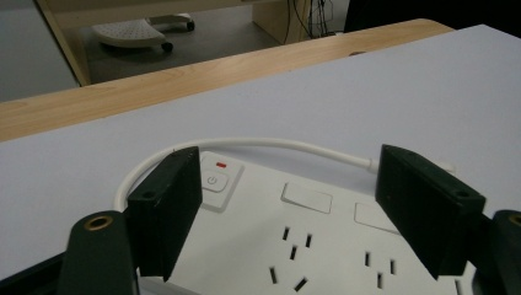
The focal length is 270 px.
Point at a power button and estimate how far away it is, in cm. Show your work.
Pixel: (214, 180)
Edge pixels: (210, 191), (216, 172)
Span in the image = sqrt((216 - 210)^2 + (191 - 172)^2) = 20 px
Real span ≈ 1.3 cm
Depth = focal length * real span / span in the image = 270 * 1.3 / 20 = 17.6 cm
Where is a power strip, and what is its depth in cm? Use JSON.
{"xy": [291, 236], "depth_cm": 14.5}
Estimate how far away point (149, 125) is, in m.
0.237
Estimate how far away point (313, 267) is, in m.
0.134
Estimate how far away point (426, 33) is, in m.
0.468
